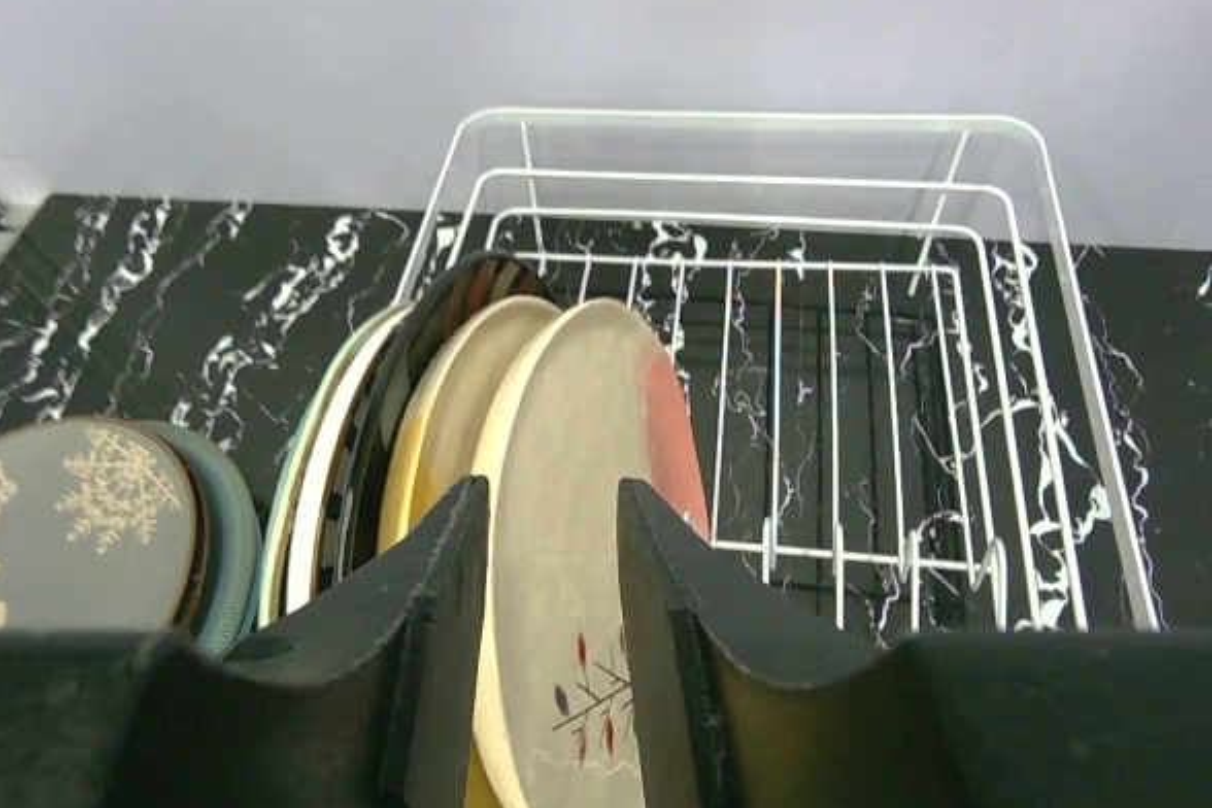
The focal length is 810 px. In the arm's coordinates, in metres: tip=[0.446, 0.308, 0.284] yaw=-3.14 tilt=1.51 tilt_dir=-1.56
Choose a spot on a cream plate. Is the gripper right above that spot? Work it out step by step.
Cream plate: pixel (454, 398)
Where the gripper would land: (637, 789)
Error right in the picture ~ -0.040 m
Error up in the picture ~ 0.073 m
Picture right, in the arm's axes = (cos(yaw), sin(yaw)) = (cos(-3.14), sin(-3.14)) = (-1.000, -0.002)
Picture up, in the arm's axes = (-sin(yaw), cos(yaw)) = (0.002, -1.000)
Move = error right * picture right + error up * picture up = -0.040 * (-1.000, -0.002) + 0.073 * (0.002, -1.000) = (0.040, -0.073) m
Target = tip + move = (0.446, 0.308) + (0.040, -0.073) = (0.486, 0.235) m
Length of the move = sqrt(0.040**2 + (-0.073)**2) = 0.083 m
Lined up (within 0.02 m)? 0.083 >= 0.02, so no
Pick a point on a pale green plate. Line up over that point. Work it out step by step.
Pale green plate: pixel (285, 512)
Where the gripper would land: (637, 789)
Error right in the picture ~ -0.087 m
Error up in the picture ~ 0.038 m
Picture right, in the arm's axes = (cos(yaw), sin(yaw)) = (cos(-3.14), sin(-3.14)) = (-1.000, -0.002)
Picture up, in the arm's axes = (-sin(yaw), cos(yaw)) = (0.002, -1.000)
Move = error right * picture right + error up * picture up = -0.087 * (-1.000, -0.002) + 0.038 * (0.002, -1.000) = (0.087, -0.038) m
Target = tip + move = (0.446, 0.308) + (0.087, -0.038) = (0.533, 0.270) m
Length of the move = sqrt(0.087**2 + (-0.038)**2) = 0.095 m
Lined up to begin with (within 0.02 m)? 0.095 >= 0.02, so no
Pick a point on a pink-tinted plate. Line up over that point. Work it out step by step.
Pink-tinted plate: pixel (584, 448)
Where the gripper would land: (637, 789)
Error right in the picture ~ -0.005 m
Error up in the picture ~ 0.083 m
Picture right, in the arm's axes = (cos(yaw), sin(yaw)) = (cos(-3.14), sin(-3.14)) = (-1.000, -0.002)
Picture up, in the arm's axes = (-sin(yaw), cos(yaw)) = (0.002, -1.000)
Move = error right * picture right + error up * picture up = -0.005 * (-1.000, -0.002) + 0.083 * (0.002, -1.000) = (0.005, -0.083) m
Target = tip + move = (0.446, 0.308) + (0.005, -0.083) = (0.451, 0.225) m
Length of the move = sqrt(0.005**2 + (-0.083)**2) = 0.083 m
Lined up to begin with (within 0.02 m)? 0.083 >= 0.02, so no
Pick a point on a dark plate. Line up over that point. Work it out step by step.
Dark plate: pixel (454, 293)
Where the gripper would land: (637, 789)
Error right in the picture ~ -0.042 m
Error up in the picture ~ 0.113 m
Picture right, in the arm's axes = (cos(yaw), sin(yaw)) = (cos(-3.14), sin(-3.14)) = (-1.000, -0.002)
Picture up, in the arm's axes = (-sin(yaw), cos(yaw)) = (0.002, -1.000)
Move = error right * picture right + error up * picture up = -0.042 * (-1.000, -0.002) + 0.113 * (0.002, -1.000) = (0.042, -0.113) m
Target = tip + move = (0.446, 0.308) + (0.042, -0.113) = (0.488, 0.195) m
Length of the move = sqrt(0.042**2 + (-0.113)**2) = 0.121 m
Lined up to begin with (within 0.02 m)? 0.121 >= 0.02, so no
